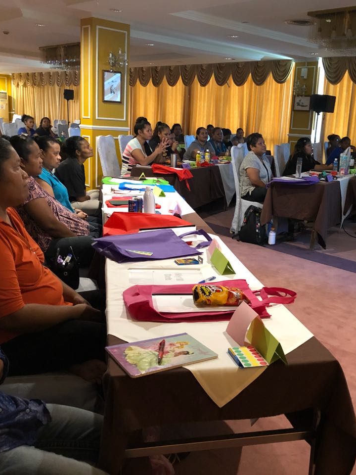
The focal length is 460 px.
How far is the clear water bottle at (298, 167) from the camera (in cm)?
474.6
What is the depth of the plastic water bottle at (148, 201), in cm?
258.0
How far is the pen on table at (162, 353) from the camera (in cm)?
115.9
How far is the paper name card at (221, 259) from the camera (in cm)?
175.8
